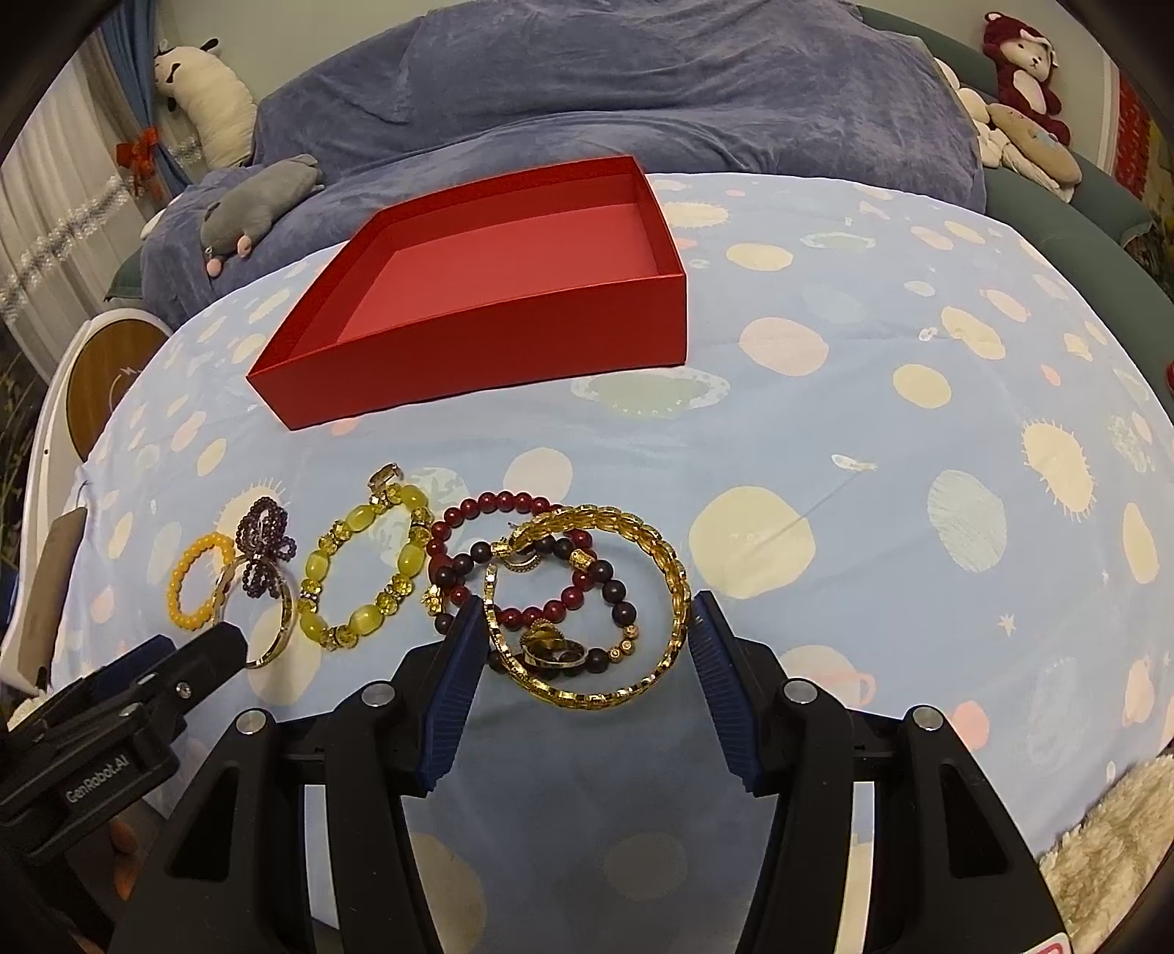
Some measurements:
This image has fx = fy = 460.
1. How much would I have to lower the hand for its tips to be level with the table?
approx. 2.1 cm
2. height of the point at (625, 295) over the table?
approx. 4.4 cm
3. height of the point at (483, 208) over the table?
approx. 2.1 cm
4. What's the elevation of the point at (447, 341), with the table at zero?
approx. 3.5 cm
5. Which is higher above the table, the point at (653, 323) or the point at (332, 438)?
the point at (653, 323)
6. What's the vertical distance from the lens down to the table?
approx. 14.7 cm
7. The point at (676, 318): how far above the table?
approx. 2.9 cm
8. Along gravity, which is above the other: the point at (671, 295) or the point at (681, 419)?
the point at (671, 295)
